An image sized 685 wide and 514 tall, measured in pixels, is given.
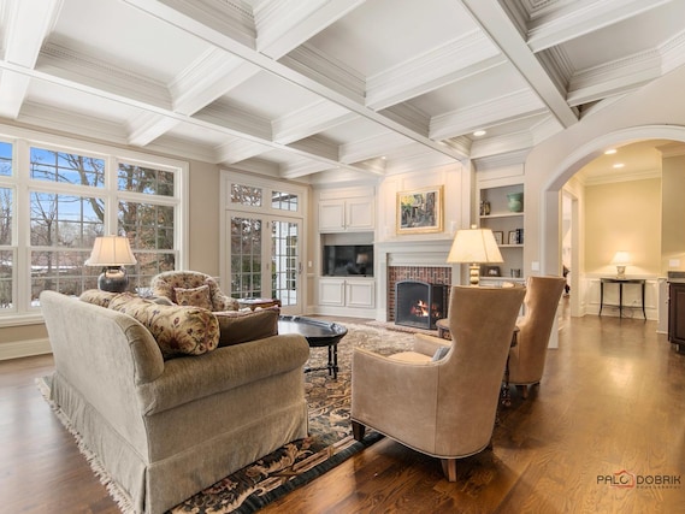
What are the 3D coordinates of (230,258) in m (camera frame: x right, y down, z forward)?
(-1.87, 0.02, 5.98)

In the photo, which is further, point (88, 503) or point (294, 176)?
point (294, 176)

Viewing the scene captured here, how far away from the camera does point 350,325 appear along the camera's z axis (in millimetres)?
6003

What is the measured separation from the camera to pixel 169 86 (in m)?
3.60

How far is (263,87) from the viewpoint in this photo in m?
3.63

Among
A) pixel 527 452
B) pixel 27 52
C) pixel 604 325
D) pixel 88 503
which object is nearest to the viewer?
pixel 88 503

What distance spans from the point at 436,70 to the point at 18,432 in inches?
159

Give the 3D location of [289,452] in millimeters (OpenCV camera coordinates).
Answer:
(-311, 1131, 2098)

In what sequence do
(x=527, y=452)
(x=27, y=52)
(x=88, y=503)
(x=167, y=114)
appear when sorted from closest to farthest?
1. (x=88, y=503)
2. (x=527, y=452)
3. (x=27, y=52)
4. (x=167, y=114)

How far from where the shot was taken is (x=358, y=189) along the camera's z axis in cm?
696

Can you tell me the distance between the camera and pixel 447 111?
4299 mm

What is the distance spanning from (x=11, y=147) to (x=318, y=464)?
4.86m

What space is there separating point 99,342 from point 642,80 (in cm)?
450

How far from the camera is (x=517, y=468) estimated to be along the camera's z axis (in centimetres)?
201

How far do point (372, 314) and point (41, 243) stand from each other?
5092 millimetres

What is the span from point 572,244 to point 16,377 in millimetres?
8943

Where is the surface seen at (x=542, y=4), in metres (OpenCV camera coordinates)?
(1.32, -1.68, 2.47)

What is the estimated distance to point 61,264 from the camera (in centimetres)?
438

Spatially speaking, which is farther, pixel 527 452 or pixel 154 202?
pixel 154 202

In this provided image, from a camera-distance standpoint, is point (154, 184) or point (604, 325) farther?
point (604, 325)

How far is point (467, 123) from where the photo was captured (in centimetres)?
424

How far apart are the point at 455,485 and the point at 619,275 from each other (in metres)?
7.24

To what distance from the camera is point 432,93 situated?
381 centimetres
